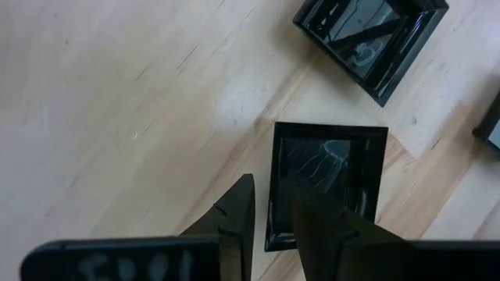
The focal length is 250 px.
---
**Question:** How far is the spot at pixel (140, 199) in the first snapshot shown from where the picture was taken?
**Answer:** 114 mm.

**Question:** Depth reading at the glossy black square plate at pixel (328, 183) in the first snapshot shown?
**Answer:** 133 mm.

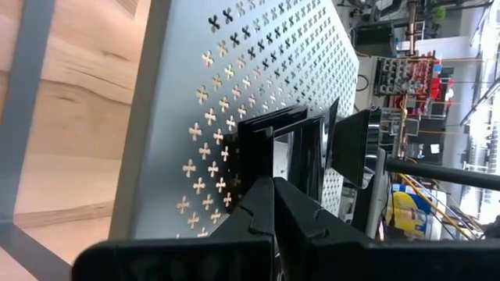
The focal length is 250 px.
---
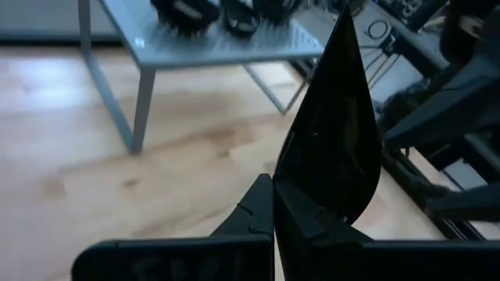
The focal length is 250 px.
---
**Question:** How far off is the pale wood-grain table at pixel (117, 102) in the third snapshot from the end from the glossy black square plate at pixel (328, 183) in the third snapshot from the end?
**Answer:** 108 mm.

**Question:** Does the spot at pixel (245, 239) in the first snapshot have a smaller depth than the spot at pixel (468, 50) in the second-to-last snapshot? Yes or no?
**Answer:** Yes.

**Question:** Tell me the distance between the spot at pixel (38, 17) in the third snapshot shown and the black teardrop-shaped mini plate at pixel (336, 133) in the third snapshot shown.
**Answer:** 545 mm.

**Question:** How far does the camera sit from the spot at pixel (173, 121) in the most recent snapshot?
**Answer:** 410 mm.

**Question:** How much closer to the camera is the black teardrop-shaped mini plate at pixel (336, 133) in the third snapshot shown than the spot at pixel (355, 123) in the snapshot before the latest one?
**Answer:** 162 mm.

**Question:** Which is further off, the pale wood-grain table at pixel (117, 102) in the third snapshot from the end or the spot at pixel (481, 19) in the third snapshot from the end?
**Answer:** The spot at pixel (481, 19) in the third snapshot from the end.

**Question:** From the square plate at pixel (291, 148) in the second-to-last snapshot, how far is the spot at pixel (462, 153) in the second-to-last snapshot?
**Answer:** 5312 mm.

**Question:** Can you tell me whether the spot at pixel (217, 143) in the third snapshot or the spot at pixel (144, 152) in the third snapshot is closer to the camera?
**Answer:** The spot at pixel (144, 152) in the third snapshot.

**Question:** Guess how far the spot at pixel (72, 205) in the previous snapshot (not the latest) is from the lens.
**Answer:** 211 mm.

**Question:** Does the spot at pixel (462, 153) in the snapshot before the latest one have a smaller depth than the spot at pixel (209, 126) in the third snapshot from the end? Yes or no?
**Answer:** No.

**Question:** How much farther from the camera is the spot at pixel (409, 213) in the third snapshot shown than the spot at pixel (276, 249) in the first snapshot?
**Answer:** 370 mm.

